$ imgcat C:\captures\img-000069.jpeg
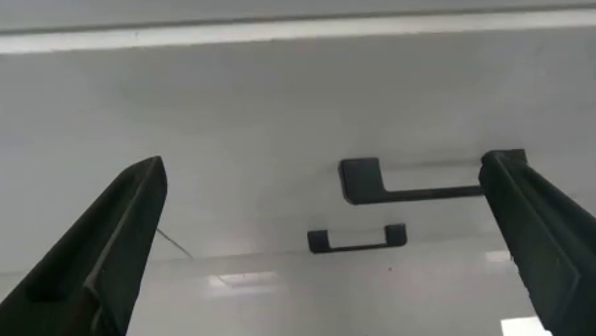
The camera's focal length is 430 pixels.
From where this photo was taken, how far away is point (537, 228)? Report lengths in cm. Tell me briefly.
Maybe 9.8 cm.

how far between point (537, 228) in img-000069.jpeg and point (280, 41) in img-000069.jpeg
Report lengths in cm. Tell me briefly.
~8.7 cm

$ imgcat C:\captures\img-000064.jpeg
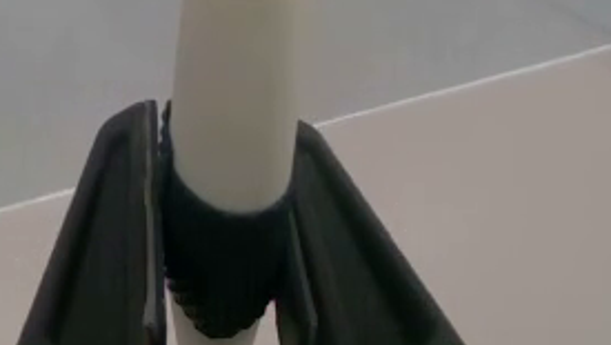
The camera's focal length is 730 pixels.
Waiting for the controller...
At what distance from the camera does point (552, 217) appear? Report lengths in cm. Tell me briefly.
Estimated at 70.8 cm.

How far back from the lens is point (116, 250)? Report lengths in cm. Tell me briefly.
Somewhere near 7.9 cm.

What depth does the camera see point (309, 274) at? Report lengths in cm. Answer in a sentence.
Point (309, 274) sits about 8.2 cm away.

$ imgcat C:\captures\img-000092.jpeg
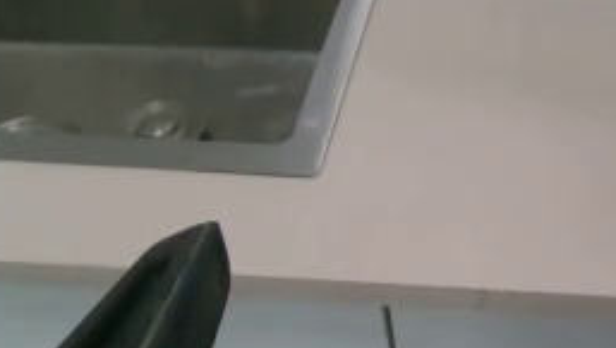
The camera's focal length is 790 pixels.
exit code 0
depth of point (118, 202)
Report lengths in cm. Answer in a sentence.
It's about 41.7 cm away.

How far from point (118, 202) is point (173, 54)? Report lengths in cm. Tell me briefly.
Approximately 40.9 cm.

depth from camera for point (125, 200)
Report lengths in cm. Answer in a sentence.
It's 41.8 cm away.

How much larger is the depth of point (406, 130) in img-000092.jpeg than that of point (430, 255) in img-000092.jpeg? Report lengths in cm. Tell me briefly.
6.2 cm farther.

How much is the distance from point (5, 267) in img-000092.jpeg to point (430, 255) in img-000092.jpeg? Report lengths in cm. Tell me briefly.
Around 20.1 cm.

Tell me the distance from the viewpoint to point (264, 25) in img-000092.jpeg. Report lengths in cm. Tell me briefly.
Roughly 77.4 cm.

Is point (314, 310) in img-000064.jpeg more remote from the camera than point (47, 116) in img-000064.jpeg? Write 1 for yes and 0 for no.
0

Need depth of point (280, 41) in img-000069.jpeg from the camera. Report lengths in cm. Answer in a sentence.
I'd say 13.1 cm.

